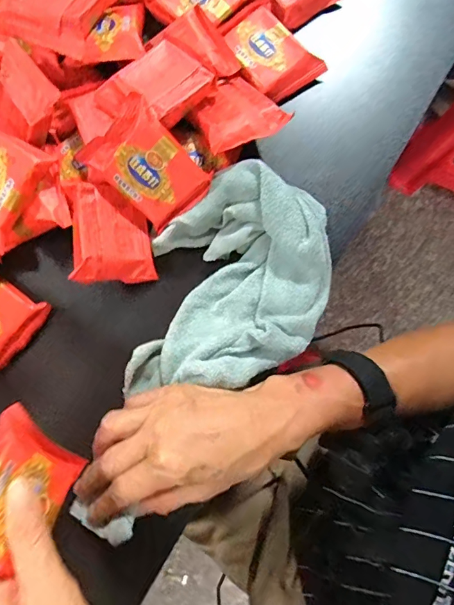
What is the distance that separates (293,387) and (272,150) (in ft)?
3.130

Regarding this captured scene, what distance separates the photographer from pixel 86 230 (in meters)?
0.318

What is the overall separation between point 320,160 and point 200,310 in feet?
2.874

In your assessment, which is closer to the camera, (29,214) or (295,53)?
(29,214)

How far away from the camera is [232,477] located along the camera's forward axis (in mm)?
287

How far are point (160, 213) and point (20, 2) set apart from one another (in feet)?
0.654

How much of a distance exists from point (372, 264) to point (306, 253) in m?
0.875

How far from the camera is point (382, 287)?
112.9 centimetres

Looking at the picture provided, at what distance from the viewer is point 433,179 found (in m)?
1.057

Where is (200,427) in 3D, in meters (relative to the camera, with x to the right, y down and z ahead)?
(-0.018, 0.082, 0.285)

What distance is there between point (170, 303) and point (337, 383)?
0.497 ft

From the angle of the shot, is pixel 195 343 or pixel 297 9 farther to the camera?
pixel 297 9

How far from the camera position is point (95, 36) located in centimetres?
35.4

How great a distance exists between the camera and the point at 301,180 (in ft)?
3.930

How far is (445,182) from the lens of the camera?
105.4 cm

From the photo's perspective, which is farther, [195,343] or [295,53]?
[295,53]

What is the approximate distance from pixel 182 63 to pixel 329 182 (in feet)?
2.880

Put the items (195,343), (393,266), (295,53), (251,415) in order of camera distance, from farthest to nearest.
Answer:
(393,266), (295,53), (195,343), (251,415)

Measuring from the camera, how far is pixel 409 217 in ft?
3.812

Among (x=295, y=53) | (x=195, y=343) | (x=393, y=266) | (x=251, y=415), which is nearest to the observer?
(x=251, y=415)

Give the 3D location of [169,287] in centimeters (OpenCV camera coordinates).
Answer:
(-5.0, -1.3, 36.9)

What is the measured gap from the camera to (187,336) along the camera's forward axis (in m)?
0.333

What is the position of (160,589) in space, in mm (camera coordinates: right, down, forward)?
(-150, 648, 981)
